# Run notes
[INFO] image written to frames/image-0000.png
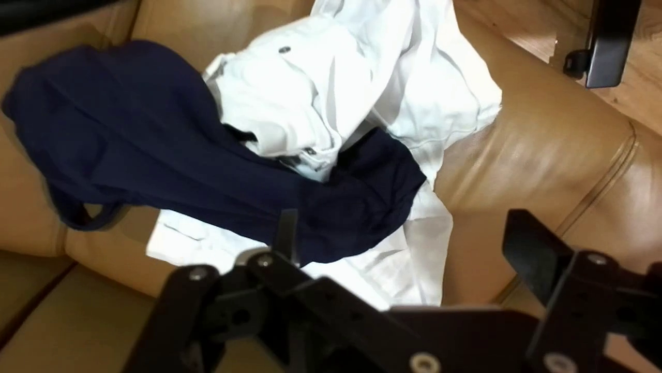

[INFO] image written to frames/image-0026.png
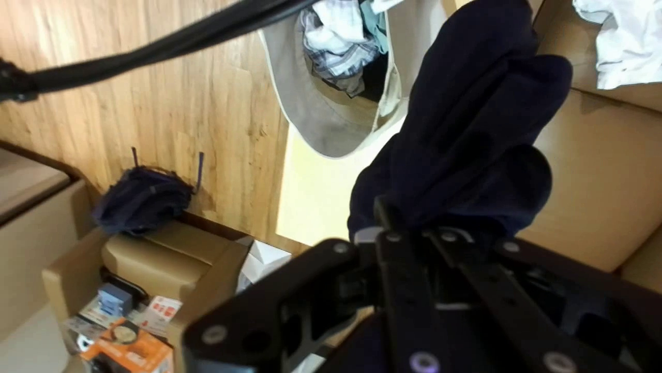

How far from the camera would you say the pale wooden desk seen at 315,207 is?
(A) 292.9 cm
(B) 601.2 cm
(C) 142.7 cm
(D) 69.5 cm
(C)

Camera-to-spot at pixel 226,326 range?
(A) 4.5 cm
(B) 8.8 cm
(B)

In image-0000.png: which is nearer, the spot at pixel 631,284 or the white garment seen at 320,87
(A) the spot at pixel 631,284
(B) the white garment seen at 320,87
(A)

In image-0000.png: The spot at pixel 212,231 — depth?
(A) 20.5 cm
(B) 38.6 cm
(B)

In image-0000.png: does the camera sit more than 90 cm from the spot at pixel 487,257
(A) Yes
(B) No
(B)

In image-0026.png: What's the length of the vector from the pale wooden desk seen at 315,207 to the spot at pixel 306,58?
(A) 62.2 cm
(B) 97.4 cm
(A)

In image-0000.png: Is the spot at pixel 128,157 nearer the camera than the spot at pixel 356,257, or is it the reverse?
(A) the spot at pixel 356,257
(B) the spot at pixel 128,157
(B)

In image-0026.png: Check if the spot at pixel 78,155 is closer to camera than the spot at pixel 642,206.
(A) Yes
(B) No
(B)

